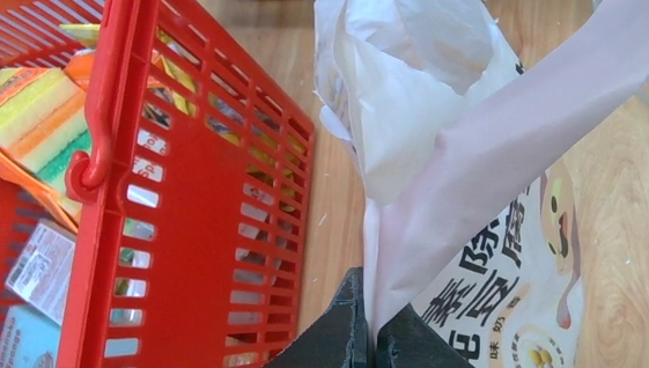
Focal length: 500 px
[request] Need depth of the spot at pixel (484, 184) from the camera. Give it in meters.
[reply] 0.107 m
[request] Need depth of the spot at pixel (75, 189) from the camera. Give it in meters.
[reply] 0.233 m
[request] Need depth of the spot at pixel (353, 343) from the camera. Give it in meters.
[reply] 0.092 m
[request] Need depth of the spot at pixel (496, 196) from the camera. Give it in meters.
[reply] 0.109 m
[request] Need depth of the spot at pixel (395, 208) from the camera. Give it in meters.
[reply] 0.111 m
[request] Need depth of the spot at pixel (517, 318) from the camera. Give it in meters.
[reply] 0.213 m
